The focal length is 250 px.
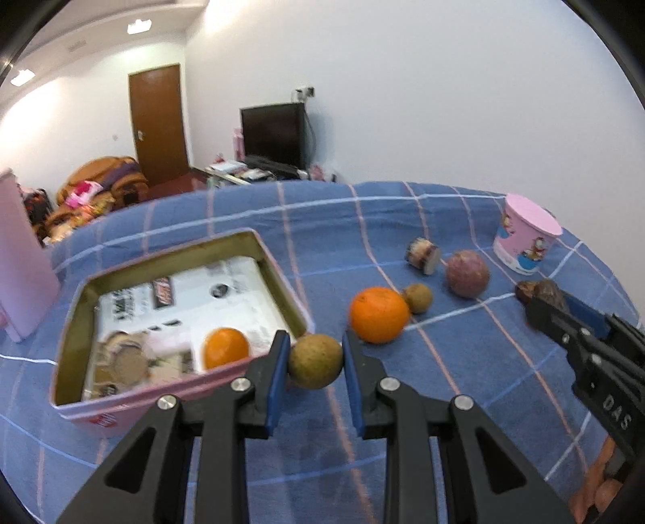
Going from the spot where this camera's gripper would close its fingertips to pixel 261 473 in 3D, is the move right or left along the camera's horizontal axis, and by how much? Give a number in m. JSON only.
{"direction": "left", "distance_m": 0.031}

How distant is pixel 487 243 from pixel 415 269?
0.548 feet

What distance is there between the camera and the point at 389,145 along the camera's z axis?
1084mm

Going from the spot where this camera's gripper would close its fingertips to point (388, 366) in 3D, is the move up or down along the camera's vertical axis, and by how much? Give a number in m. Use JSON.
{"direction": "down", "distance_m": 0.033}

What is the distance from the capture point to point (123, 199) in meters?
2.19

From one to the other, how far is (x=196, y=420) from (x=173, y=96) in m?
4.52

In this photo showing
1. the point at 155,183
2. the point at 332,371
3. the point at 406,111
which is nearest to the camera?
the point at 332,371

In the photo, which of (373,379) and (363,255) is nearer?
(373,379)

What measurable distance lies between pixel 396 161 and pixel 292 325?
1172 mm

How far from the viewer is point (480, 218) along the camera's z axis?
1.038ft

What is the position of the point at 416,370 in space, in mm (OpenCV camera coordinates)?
(76, 71, 166)

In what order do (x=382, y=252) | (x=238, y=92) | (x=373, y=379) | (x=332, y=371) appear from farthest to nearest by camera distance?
(x=238, y=92), (x=382, y=252), (x=332, y=371), (x=373, y=379)

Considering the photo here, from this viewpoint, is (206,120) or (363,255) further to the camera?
(206,120)

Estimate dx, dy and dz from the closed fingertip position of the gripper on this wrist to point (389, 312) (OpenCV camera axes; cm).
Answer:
(5.4, -0.8, 4.2)

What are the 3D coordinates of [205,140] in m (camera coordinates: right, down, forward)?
(-1.503, -1.864, 2.770)

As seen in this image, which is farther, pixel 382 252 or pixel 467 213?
pixel 467 213

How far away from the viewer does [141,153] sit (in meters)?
2.81

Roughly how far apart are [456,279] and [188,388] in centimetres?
24.0

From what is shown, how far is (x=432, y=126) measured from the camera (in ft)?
2.83

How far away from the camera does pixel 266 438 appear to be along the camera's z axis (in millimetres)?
66

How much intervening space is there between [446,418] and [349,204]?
26.4 cm

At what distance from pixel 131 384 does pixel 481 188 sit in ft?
3.88

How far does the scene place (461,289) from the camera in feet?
0.70

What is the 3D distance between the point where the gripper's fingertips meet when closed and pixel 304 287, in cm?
11.4

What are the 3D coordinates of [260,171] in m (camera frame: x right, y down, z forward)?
(-0.409, -0.778, 1.683)

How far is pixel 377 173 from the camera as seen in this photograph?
121.9 centimetres

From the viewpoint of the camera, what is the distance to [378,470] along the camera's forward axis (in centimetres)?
10.9
